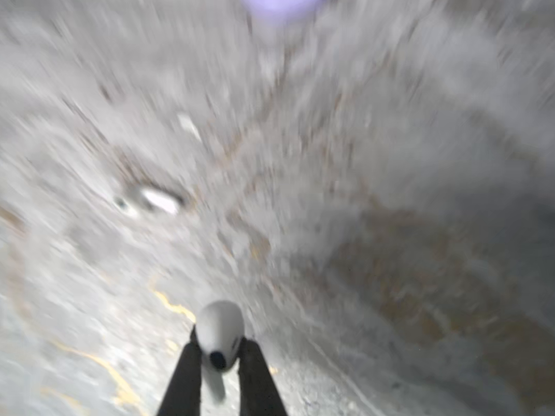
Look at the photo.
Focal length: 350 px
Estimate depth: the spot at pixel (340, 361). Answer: The spot at pixel (340, 361) has a depth from the camera of 163 mm.
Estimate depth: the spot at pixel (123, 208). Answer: The spot at pixel (123, 208) has a depth from the camera of 173 mm.
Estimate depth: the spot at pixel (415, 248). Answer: The spot at pixel (415, 248) has a depth from the camera of 161 mm.
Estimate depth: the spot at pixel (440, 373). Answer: The spot at pixel (440, 373) has a depth from the camera of 159 mm.
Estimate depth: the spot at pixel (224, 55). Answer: The spot at pixel (224, 55) has a depth from the camera of 172 mm.
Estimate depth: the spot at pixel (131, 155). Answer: The spot at pixel (131, 155) has a depth from the camera of 174 mm.
